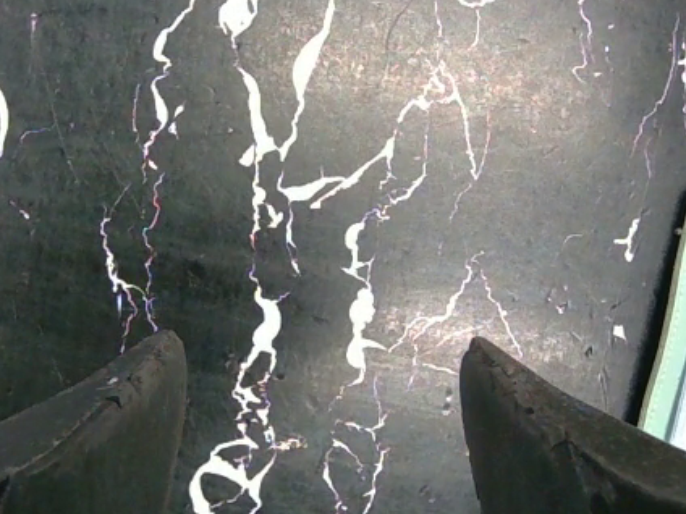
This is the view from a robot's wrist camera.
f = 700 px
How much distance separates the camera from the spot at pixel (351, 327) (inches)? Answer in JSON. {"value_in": 9.8}
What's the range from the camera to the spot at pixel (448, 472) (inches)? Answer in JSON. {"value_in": 10.3}
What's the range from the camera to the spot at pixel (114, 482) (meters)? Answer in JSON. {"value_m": 0.104}
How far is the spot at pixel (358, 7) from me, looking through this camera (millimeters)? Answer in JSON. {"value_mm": 235}
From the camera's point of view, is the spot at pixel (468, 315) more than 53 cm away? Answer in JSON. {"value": false}
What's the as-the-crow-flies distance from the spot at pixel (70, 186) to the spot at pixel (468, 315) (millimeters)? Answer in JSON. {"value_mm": 145}
